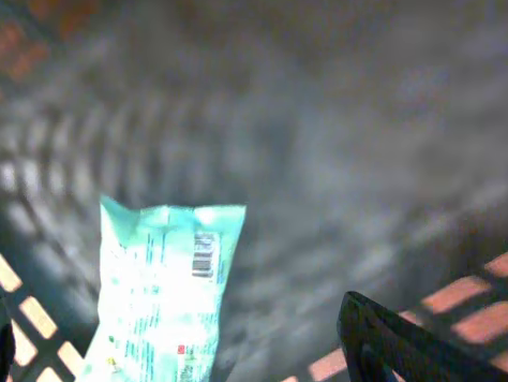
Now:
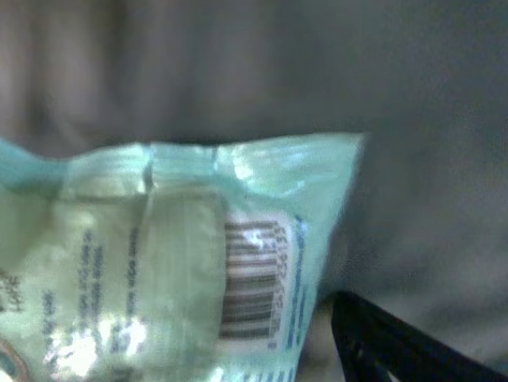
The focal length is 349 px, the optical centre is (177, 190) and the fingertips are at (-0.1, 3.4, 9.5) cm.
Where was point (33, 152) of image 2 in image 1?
[127, 207]
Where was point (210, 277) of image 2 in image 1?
[188, 253]
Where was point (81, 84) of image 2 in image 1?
[141, 182]
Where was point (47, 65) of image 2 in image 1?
[128, 175]
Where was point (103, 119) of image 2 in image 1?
[149, 195]
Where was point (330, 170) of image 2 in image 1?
[235, 218]
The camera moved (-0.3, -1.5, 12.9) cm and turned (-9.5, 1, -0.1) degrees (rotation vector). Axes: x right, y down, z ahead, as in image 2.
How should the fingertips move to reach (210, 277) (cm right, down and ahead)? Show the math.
Match in image 1: (188, 253)
Lens distortion: small
Corrected for the turn = (188, 253) rotated by (9.5, -1, 0.1) degrees = (182, 194)
Shift in y = 194 - 277 = -83 px
Pixels from centre = 194 - 190 = 4 px
Depth = (focal length * move down - pixels from centre * move ahead) / shift = (349 * (-1.5) - 4 * 12.9) / (-83) = (-523.5 - 51.6) / (-83) = -575.1 / (-83) = 6.9 cm
Right of the camera = (x - centre x) * depth / focal length = (210 - 177) * 6.9 / 349 = 0.7 cm
Down from the camera = (y - centre y) * depth / focal length = (277 - 190) * 6.9 / 349 = 1.7 cm
From the fingertips = (right, down, depth) - fingertips = (0.7, 1.7, 6.9) - (-0.1, 3.4, 9.5) = (0.8, -1.7, -2.6) cm
Between the fingers? no
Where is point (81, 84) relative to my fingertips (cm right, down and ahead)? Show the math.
Match in image 1: (141, 182)
Lens distortion: small
Corrected for the turn = (141, 182) rotated by (9.5, -1, 0.1) degrees = (134, 123)
Shift in x = 134 - 81 = 53 px
Pixels from centre = 134 - 177 = -43 px
Depth = (focal length * move right - pixels from centre * move ahead) / shift = (349 * (-0.3) - (-43) * 12.9) / 53 = (-104.7 - (-554.7)) / 53 = 450 / 53 = 8.5 cm
Right of the camera = (x - centre x) * depth / focal length = (81 - 177) * 8.5 / 349 = -2.3 cm
Down from the camera = (y - centre y) * depth / focal length = (84 - 190) * 8.5 / 349 = -2.6 cm
From the fingertips = (right, down, depth) - fingertips = (-2.3, -2.6, 8.5) - (-0.1, 3.4, 9.5) = (-2.2, -6.0, -1.0) cm
Between the fingers? no
